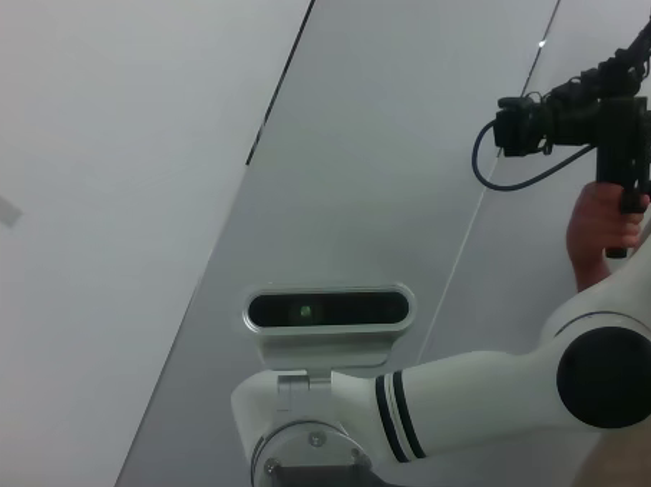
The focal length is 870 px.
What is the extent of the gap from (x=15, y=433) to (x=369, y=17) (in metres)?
0.642

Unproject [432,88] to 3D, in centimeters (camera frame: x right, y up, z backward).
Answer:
(13.3, 19.4, -111.2)

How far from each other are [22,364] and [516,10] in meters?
0.763

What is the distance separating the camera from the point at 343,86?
1.071 m

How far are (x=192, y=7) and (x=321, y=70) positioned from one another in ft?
0.920

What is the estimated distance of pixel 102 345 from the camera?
2.595 ft

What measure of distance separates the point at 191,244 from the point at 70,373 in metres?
0.161

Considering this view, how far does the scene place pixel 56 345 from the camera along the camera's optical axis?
77.8cm

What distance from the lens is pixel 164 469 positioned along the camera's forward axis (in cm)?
87.3

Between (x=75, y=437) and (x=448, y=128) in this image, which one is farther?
(x=448, y=128)

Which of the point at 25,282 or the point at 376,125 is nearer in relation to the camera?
the point at 25,282

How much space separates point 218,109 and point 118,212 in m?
0.134

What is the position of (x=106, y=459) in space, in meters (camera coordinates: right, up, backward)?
(-0.203, -0.201, -0.798)

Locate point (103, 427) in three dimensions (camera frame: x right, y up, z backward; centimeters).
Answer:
(-20.5, -17.1, -79.5)

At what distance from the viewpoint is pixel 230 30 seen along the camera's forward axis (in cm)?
82.1

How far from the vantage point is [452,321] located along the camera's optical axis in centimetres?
113.0

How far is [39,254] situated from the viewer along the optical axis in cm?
77.0

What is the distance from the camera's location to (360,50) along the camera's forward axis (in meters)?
1.083

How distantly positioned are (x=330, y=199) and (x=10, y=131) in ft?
1.356

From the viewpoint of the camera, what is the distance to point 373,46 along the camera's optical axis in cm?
108.8
